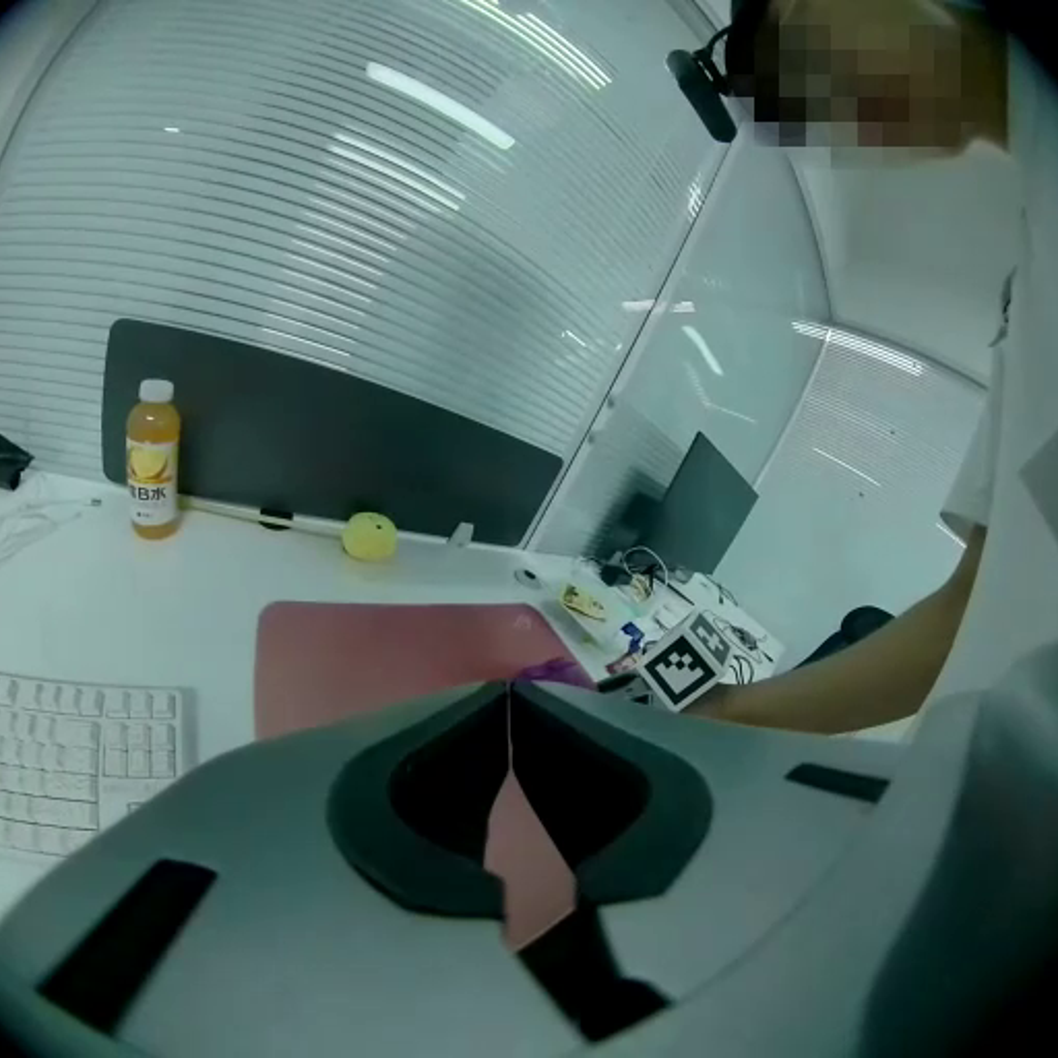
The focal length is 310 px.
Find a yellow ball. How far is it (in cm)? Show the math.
Position in the image: (370, 534)
Endpoints: (341, 537), (395, 537)
Size in the image = 395 - 341 = 54 px
Physical size ≈ 8.3 cm
Depth = focal length * physical size / size in the image = 310 * 8.3 / 54 = 47.6 cm
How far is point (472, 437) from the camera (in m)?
0.526
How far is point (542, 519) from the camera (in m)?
0.761
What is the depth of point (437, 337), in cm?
43.9
